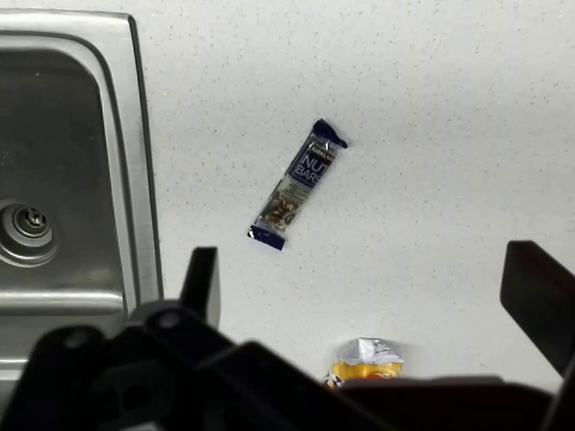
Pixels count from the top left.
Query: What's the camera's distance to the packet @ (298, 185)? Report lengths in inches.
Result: 23.8
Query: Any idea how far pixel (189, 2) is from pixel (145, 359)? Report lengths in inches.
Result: 19.2
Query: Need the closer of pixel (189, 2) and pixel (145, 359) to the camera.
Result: pixel (145, 359)
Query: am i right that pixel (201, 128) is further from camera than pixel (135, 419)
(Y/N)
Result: Y
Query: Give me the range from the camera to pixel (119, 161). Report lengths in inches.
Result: 23.4
